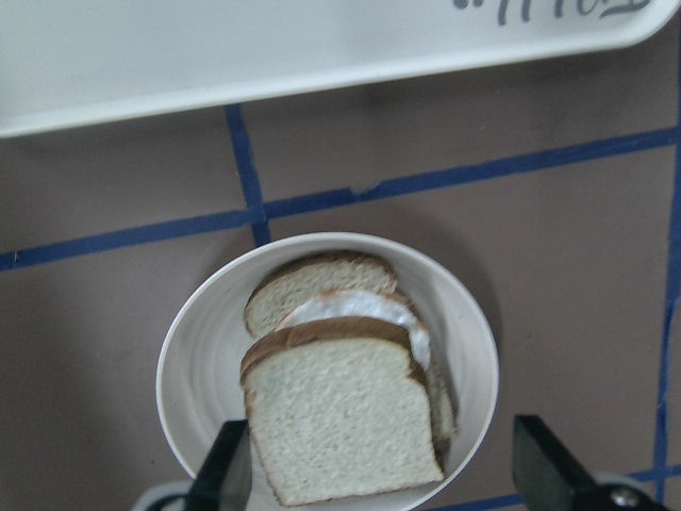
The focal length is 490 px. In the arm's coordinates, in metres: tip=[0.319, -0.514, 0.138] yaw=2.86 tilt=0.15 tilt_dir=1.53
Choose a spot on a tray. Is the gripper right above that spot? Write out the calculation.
Tray: pixel (96, 61)
Spot straight below the gripper: (360, 330)
Offset right in the picture ~ -0.127 m
Offset up in the picture ~ 0.131 m
Picture right, in the arm's axes = (cos(yaw), sin(yaw)) = (cos(2.86), sin(2.86)) = (-0.961, 0.278)
Picture up, in the arm's axes = (-sin(yaw), cos(yaw)) = (-0.278, -0.961)
Move = offset right * picture right + offset up * picture up = -0.127 * (-0.961, 0.278) + 0.131 * (-0.278, -0.961) = (0.086, -0.161) m
Target = tip + move = (0.319, -0.514) + (0.086, -0.161) = (0.405, -0.675) m
Distance to move = sqrt(0.086**2 + (-0.161)**2) = 0.183 m
Lined up (within 0.02 m)? 0.183 >= 0.02, so no
